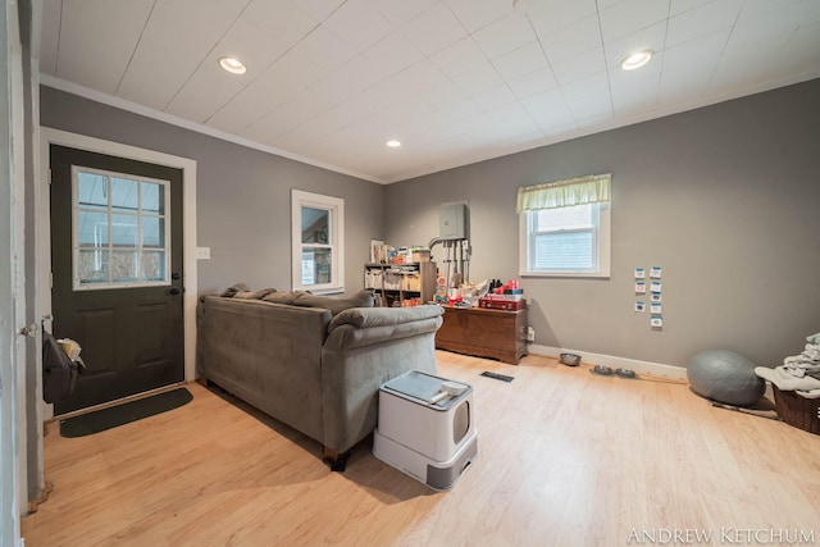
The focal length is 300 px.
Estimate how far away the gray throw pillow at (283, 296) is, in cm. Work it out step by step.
Endpoints: (266, 294), (309, 293)
Real size ≈ 30.9 cm
Size in the image = √((309 - 266)² + (294 - 293)²) = 43 px
Distance from the camera = focal length × real size / size in the image = 300 × 30.9 / 43 = 215.6 cm
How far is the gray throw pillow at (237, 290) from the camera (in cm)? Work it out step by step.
Endpoints: (220, 296), (249, 287)
Real size ≈ 28.8 cm
Size in the image = √((249 - 220)² + (296 - 287)²) = 30 px
Distance from the camera = focal length × real size / size in the image = 300 × 28.8 / 30 = 288.0 cm
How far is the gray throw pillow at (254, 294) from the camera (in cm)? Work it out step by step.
Endpoints: (233, 295), (276, 292)
Real size ≈ 35.2 cm
Size in the image = √((276 - 233)² + (295 - 292)²) = 43 px
Distance from the camera = focal length × real size / size in the image = 300 × 35.2 / 43 = 245.6 cm
